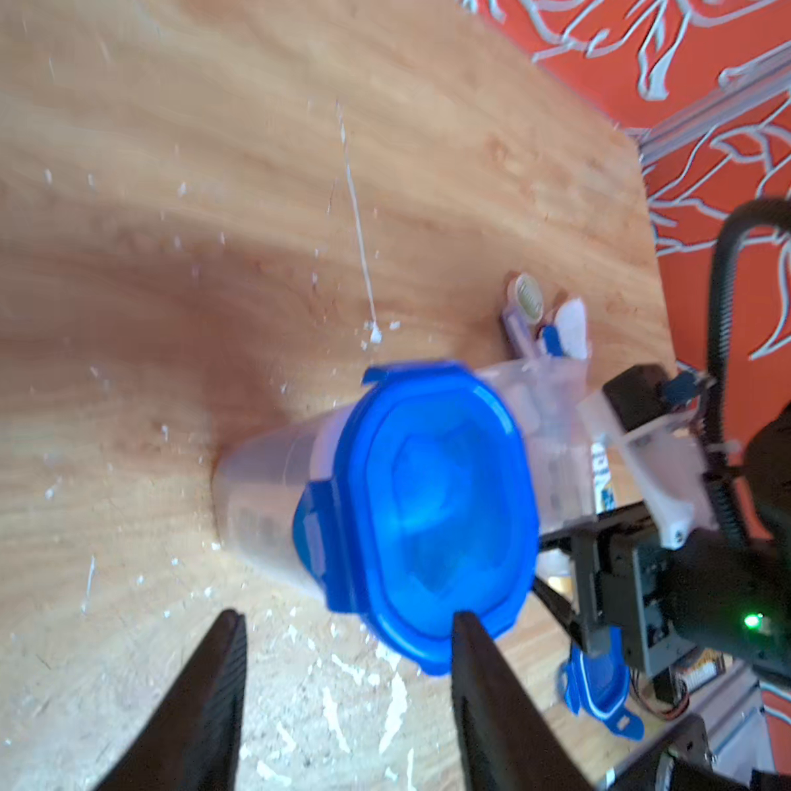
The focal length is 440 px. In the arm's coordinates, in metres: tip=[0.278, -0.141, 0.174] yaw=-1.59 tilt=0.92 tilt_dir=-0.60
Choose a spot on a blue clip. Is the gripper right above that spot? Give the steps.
Blue clip: pixel (310, 530)
Where the gripper would land: (170, 562)
Gap right in the image ~ 0.008 m
Gap up in the image ~ 0.018 m
Image right, in the arm's axes = (cos(yaw), sin(yaw)) = (cos(-1.59), sin(-1.59)) = (-0.019, -1.000)
Image up, in the arm's axes = (-sin(yaw), cos(yaw)) = (1.000, -0.019)
Move = gap right * image right + gap up * image up = 0.008 * (-0.019, -1.000) + 0.018 * (1.000, -0.019) = (0.018, -0.008) m
Goal = tip + move = (0.278, -0.141) + (0.018, -0.008) = (0.296, -0.149) m
Distance to move = sqrt(0.018**2 + (-0.008)**2) = 0.01970 m
Lined up (within 0.02 m)? 0.01970 < 0.02, so yes
